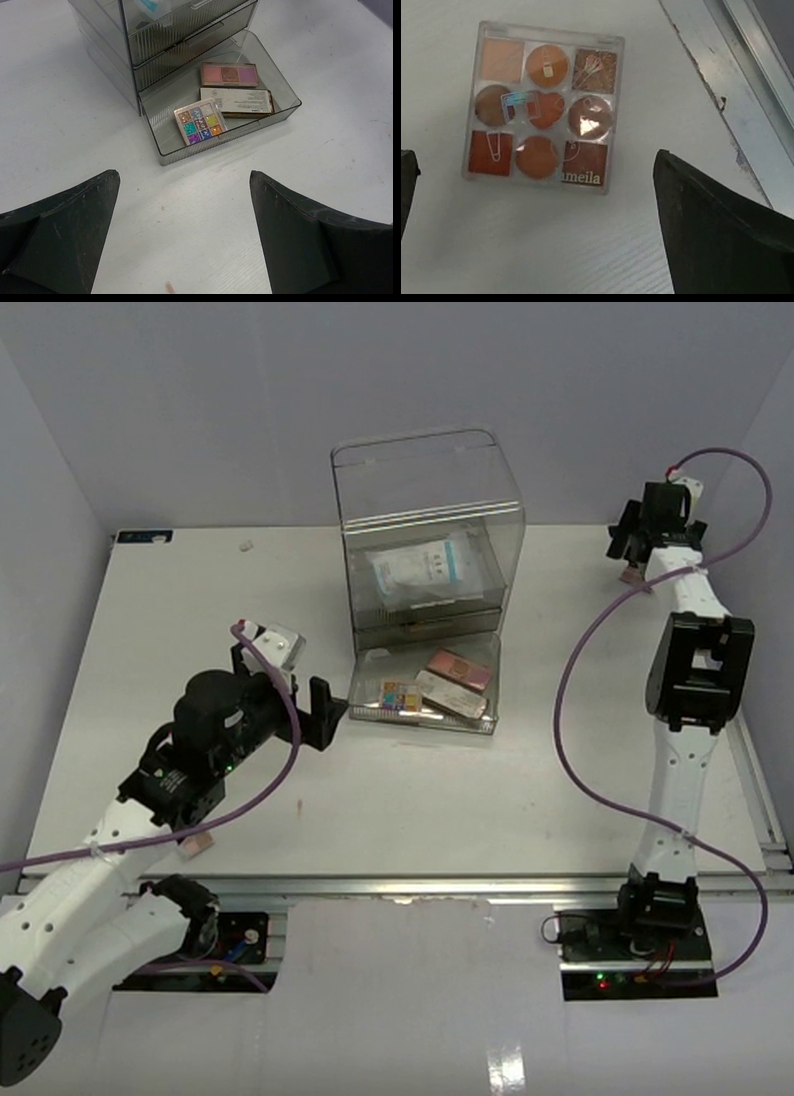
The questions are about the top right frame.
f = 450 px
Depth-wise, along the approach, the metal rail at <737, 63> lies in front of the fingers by 3.2 inches.
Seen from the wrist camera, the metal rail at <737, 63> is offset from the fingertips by 3.9 inches to the right.
